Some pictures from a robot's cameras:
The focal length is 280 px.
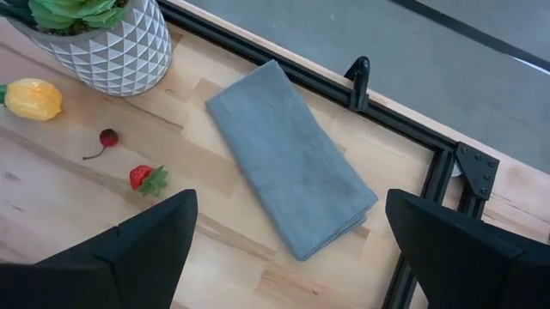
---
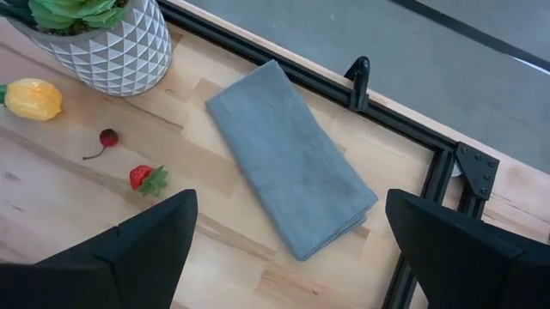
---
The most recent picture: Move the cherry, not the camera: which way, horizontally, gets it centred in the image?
Right.
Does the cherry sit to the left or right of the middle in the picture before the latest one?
Left.
